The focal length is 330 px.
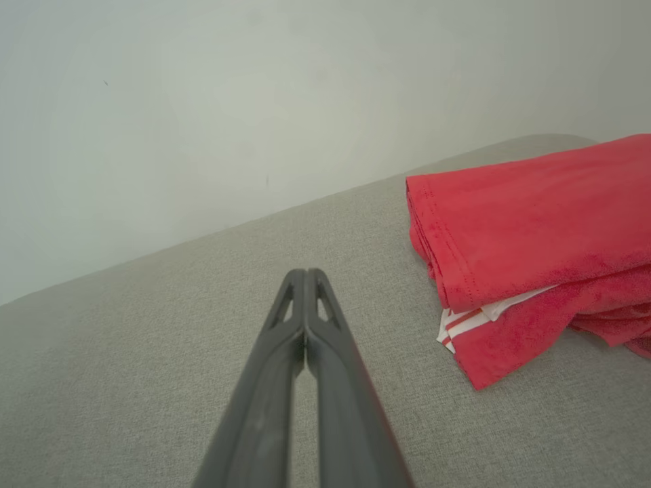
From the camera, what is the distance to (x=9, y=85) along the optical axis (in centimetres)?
48.2

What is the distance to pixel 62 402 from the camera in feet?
0.908

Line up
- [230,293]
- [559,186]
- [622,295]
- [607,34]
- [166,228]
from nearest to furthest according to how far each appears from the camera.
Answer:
[622,295]
[559,186]
[230,293]
[607,34]
[166,228]

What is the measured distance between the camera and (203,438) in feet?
0.722

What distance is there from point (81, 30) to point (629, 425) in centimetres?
69.8

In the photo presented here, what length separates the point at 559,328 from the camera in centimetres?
17.0

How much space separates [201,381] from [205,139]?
41.4 cm

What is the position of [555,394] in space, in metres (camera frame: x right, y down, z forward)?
(0.125, 0.082, 0.182)

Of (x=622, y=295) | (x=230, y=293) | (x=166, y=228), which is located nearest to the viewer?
(x=622, y=295)

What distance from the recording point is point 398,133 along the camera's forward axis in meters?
0.547

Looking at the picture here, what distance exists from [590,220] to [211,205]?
0.557 metres

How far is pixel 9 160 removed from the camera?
21.53 inches

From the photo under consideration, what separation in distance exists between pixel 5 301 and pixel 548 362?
1.015m

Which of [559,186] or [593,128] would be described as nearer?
[559,186]

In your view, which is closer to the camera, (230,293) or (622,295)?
(622,295)

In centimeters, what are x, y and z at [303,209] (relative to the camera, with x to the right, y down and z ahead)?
(-2.9, -4.4, 42.4)

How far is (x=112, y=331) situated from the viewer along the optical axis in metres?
0.331

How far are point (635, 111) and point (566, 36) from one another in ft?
0.612

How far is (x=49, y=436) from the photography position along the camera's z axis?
0.254 metres

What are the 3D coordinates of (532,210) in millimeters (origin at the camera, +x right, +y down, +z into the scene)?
(131, -21, 215)

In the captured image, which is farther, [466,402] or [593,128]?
[593,128]

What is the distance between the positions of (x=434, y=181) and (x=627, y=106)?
0.492 metres

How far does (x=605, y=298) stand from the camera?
16.2 centimetres
